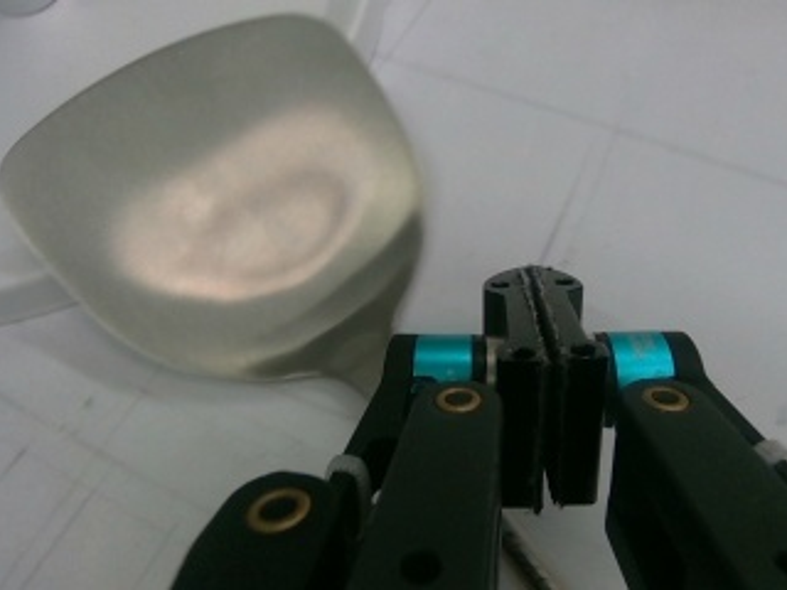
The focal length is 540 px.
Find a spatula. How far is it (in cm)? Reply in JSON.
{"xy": [217, 205], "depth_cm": 13.0}
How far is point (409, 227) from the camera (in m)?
0.132
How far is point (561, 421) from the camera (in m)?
0.076
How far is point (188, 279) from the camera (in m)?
0.124
